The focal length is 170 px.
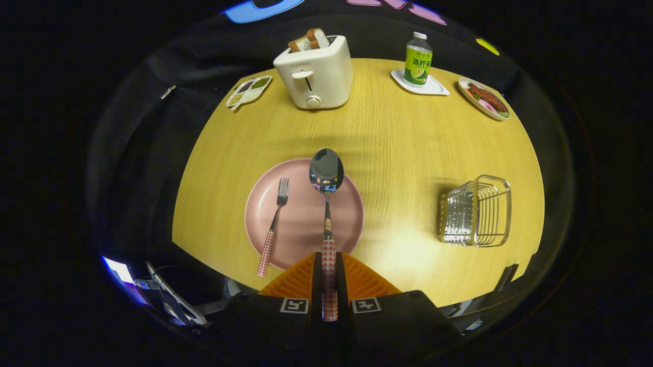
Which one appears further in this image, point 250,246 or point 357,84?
point 357,84

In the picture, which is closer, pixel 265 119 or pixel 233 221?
pixel 233 221

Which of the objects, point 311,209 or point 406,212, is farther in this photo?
point 311,209

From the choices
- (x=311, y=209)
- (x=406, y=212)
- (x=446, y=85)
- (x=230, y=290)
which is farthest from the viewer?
(x=230, y=290)

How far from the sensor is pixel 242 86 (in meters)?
0.45

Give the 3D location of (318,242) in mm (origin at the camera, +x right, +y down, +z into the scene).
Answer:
(-20, 96, 253)

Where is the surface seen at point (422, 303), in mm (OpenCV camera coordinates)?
(45, 63, 53)

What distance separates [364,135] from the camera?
0.979 ft

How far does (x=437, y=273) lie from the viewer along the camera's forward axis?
0.20 meters

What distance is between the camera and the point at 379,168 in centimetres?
27.4

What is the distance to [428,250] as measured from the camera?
0.22 metres

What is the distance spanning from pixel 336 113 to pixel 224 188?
1.043 ft

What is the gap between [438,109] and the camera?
0.28 m

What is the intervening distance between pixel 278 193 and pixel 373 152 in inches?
7.48

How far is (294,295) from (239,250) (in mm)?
271

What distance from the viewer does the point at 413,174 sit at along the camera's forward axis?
258mm

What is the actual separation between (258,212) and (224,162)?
193mm

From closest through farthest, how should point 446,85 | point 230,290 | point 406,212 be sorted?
point 406,212, point 446,85, point 230,290

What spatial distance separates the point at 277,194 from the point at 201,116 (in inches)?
33.79

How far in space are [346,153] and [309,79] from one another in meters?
0.17

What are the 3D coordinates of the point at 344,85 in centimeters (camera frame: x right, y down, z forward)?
(2.7, -24.1, 27.2)

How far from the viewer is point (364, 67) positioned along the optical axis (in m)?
0.38

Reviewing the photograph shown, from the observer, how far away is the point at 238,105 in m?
0.40
